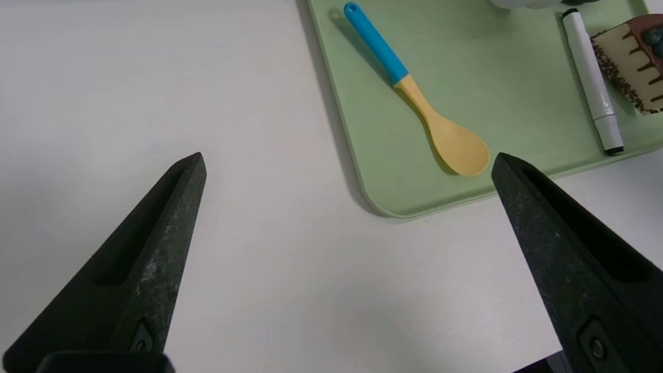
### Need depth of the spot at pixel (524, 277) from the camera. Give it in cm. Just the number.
34.3

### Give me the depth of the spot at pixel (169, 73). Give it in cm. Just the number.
28.9

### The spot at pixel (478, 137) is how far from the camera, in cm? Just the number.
35.3

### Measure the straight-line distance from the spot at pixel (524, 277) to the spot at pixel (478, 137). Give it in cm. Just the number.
12.8

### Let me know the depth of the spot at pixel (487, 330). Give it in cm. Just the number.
32.6

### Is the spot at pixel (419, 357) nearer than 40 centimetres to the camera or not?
Yes

